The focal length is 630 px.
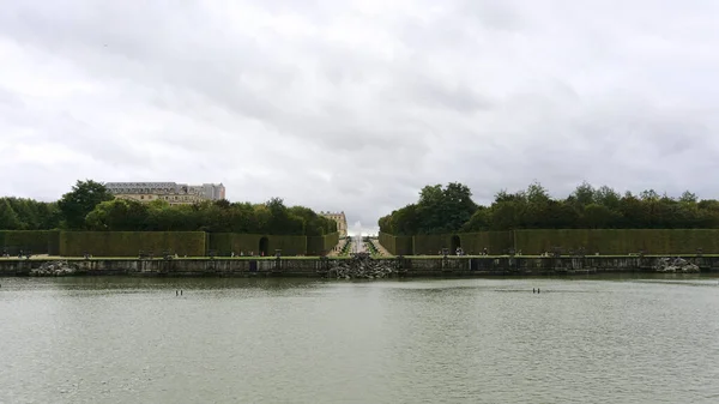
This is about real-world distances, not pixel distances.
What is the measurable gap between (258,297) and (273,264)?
745 inches

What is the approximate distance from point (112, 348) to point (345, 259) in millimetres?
35325

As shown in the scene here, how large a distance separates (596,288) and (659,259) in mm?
19574

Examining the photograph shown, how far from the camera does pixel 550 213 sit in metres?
64.1

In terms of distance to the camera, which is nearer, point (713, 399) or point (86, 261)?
point (713, 399)

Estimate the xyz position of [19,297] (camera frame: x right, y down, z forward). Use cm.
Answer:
(-1935, 546, 3606)

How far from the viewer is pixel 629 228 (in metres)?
64.7

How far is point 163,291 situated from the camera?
132 ft

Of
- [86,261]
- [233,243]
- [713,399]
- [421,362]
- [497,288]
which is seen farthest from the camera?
[233,243]

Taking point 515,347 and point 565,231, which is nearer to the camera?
point 515,347

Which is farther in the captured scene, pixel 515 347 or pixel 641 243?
pixel 641 243

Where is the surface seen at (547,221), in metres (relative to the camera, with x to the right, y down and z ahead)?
(19.03, 1.95, 64.25)

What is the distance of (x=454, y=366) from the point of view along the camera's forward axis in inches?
690

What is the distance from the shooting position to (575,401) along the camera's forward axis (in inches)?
553

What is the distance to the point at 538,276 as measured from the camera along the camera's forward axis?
54.7 meters

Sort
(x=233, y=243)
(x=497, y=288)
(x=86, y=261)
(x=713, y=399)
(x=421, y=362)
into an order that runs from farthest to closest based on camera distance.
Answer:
(x=233, y=243) → (x=86, y=261) → (x=497, y=288) → (x=421, y=362) → (x=713, y=399)

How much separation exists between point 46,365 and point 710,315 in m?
25.0

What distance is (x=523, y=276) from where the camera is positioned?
178 ft

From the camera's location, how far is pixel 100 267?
2132 inches

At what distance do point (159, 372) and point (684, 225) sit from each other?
61.8 metres

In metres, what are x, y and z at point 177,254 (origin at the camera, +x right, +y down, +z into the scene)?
(-18.39, 5.34, 64.12)

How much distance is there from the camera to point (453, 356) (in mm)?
18812

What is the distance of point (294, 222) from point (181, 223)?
46.2 ft
